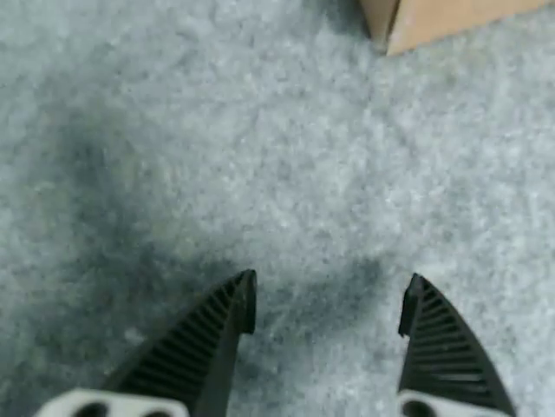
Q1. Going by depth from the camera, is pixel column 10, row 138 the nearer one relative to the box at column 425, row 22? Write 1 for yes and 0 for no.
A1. 0

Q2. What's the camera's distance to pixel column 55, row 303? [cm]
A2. ~13.6 cm

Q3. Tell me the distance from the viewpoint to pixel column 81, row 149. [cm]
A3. ~14.5 cm

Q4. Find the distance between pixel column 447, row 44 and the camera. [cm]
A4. ~14.3 cm

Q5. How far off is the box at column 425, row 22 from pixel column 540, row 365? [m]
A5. ~0.116 m

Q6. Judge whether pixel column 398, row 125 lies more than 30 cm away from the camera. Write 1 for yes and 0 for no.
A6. 0

